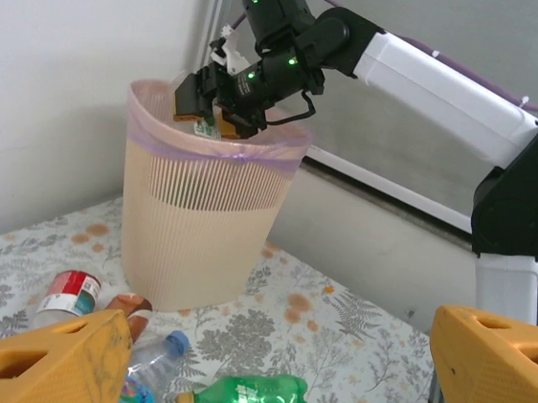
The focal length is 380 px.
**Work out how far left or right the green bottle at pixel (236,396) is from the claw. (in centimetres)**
Left 4.5 cm.

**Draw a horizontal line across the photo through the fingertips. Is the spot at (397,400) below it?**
Yes.

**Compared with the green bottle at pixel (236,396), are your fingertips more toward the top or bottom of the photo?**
Top.

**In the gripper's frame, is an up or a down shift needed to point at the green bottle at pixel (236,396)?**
Down.

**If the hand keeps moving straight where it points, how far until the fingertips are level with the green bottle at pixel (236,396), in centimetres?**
21.5 cm.

